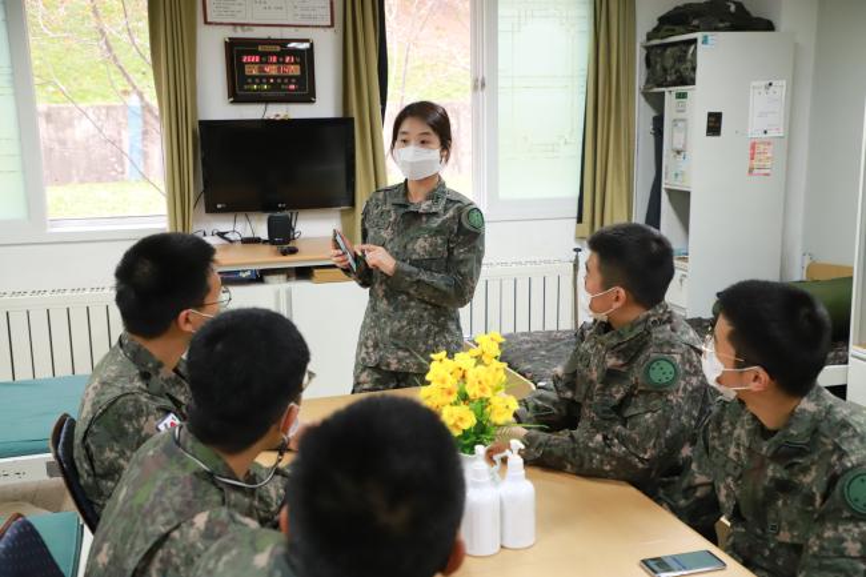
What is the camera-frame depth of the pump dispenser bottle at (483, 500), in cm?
159.2
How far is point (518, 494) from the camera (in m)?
1.614
